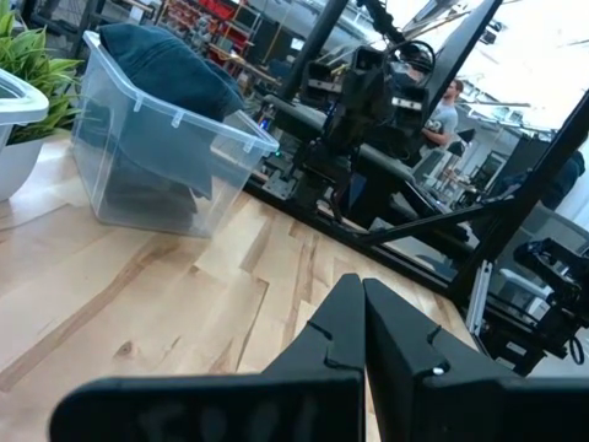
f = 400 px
Prompt: What depth would a depth sensor at the camera report for the point at (20, 407)?
Response: ~0.206 meters

Prompt: Along the viewing direction, how far away is the point at (394, 414)?
Response: ~0.071 meters

Prompt: the point at (373, 321) vs the point at (487, 203), which is further away
Response: The point at (487, 203)

Prompt: Find the depth of the point at (25, 217).
Response: ~0.317 meters

Prompt: Is the point at (6, 283) more in the foreground than the point at (475, 263)? Write 1 for yes and 0 for no.
Response: 1

Prompt: How far apart are the point at (25, 217) and the point at (475, 263) in real space, point to point?
Response: ~0.694 meters

Prompt: Distance from the point at (20, 407) to the point at (6, 283)?
Response: ~0.089 meters

